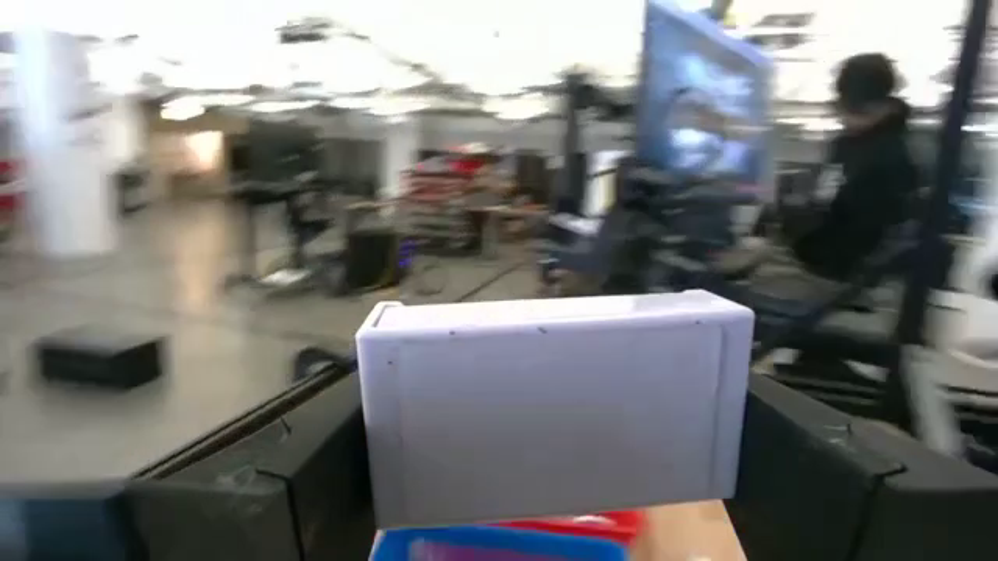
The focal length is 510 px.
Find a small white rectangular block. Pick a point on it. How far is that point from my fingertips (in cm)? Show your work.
Where the fingertips would meet: at (550, 373), depth: about 11.0 cm
Small white rectangular block: at (555, 401), depth: about 7.9 cm
Forward = object depth - fingertip depth = 7.9 - 11.0 = -3.1 cm
Right of the fingertips: about -0.2 cm
Down from the fingertips: about -0.1 cm
Total distance = sqrt(forward^2 + right^2 + down^2) = sqrt((-3.1)^2 + (-0.2)^2 + (-0.1)^2) = 3.1 cm
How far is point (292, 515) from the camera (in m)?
0.068
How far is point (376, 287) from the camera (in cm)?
443.4
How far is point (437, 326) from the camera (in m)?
0.077
